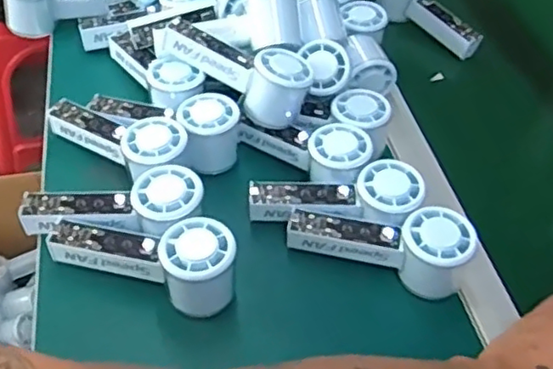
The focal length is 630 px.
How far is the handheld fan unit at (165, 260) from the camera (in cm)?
49.9
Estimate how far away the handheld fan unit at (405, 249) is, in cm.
52.6
